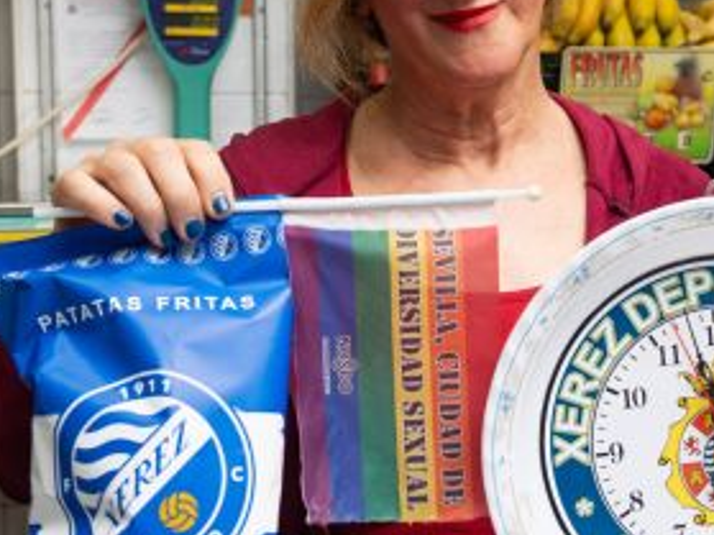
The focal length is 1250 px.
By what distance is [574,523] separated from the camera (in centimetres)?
87

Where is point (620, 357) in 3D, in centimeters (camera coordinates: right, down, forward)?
(19, 6, 88)

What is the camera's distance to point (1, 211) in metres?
2.25

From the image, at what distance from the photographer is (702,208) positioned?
2.77 ft

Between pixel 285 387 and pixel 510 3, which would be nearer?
pixel 285 387

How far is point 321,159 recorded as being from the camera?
4.41 feet

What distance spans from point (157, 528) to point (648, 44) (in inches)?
67.1

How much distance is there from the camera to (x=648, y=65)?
6.69ft

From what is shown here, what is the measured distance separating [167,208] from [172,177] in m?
0.02

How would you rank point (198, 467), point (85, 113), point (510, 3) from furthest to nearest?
point (85, 113)
point (510, 3)
point (198, 467)

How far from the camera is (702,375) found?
2.86 feet

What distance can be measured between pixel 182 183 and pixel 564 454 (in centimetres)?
33

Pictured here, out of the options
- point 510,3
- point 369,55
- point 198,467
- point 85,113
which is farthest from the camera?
point 85,113

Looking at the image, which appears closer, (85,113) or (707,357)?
(707,357)

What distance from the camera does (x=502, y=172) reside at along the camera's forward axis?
4.45ft

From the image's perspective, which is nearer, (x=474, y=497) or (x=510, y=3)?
(x=474, y=497)

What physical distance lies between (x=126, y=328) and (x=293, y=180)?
52 centimetres

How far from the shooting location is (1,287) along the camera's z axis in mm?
867

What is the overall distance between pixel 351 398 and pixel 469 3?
1.43ft

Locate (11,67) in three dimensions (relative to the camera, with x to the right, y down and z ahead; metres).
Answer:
(-0.68, -0.40, 2.58)

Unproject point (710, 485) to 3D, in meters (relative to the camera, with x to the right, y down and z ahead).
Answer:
(0.25, 0.16, 0.87)

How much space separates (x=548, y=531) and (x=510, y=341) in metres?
0.14

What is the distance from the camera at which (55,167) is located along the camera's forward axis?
2593mm
